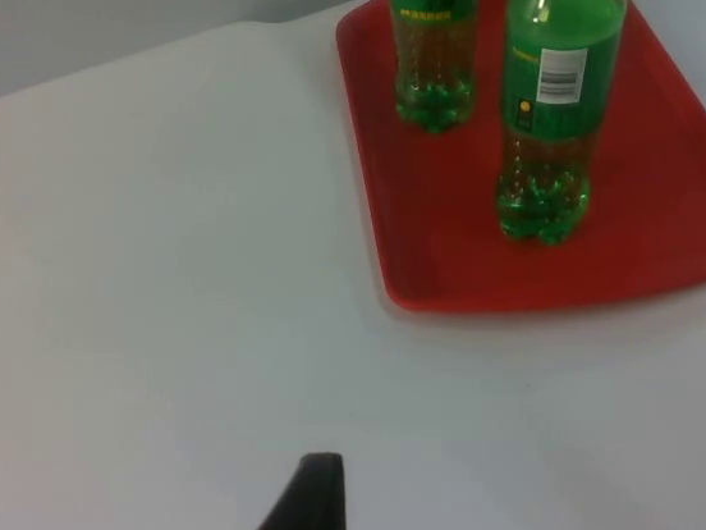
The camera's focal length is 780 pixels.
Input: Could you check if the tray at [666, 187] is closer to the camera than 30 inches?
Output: Yes
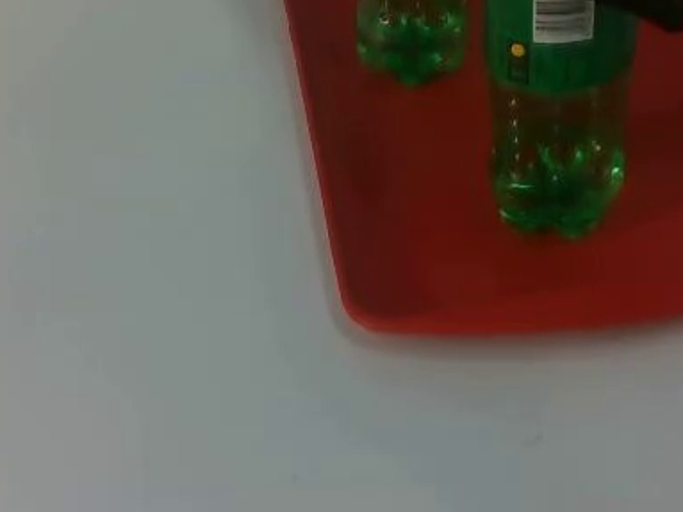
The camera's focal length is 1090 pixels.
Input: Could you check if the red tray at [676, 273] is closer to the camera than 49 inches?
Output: Yes
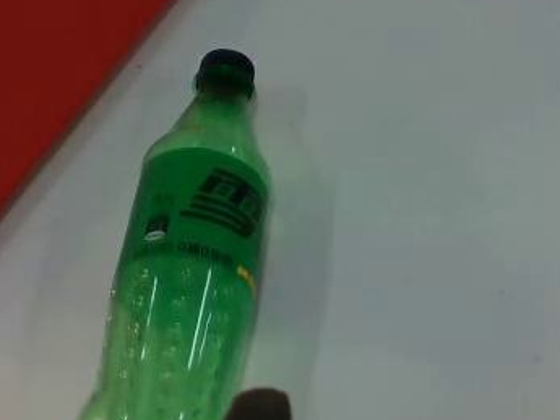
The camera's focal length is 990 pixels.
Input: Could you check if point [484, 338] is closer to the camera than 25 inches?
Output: Yes
